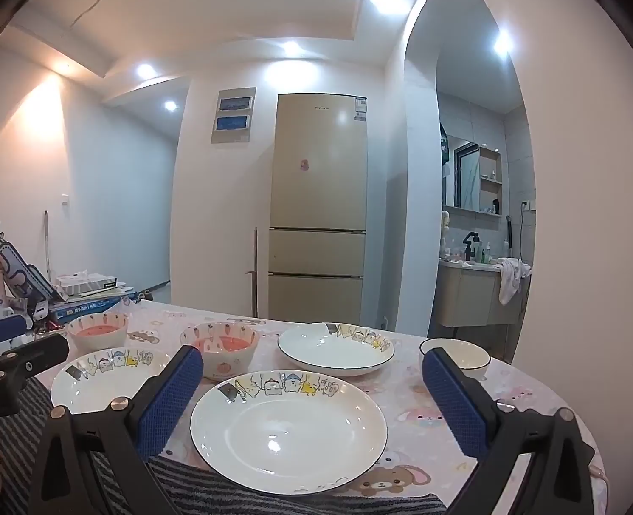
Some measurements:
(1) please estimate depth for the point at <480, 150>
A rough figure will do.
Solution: 182 centimeters from the camera.
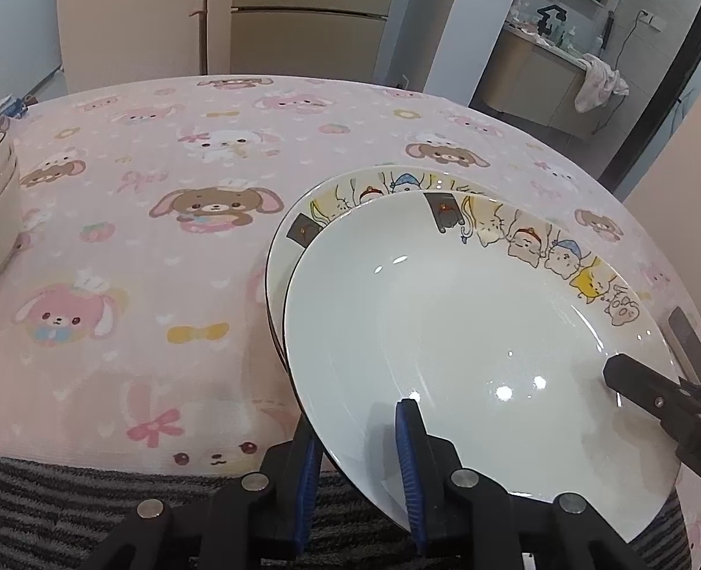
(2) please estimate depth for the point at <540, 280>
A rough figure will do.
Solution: 20 centimeters from the camera.
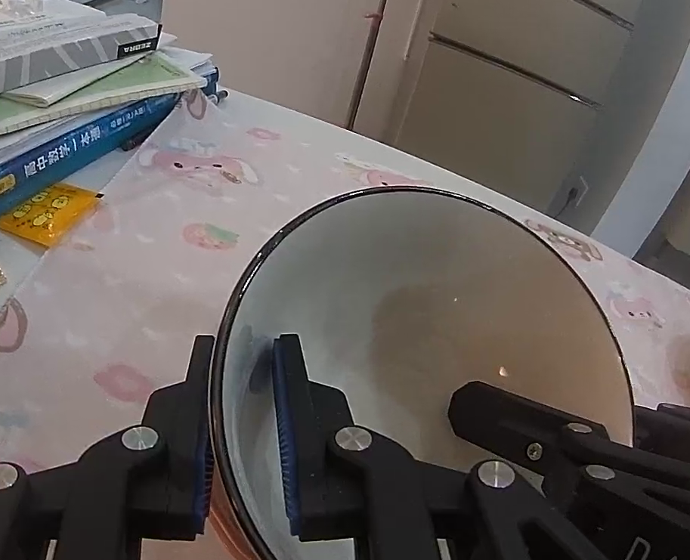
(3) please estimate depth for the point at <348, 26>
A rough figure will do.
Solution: 141 centimeters from the camera.
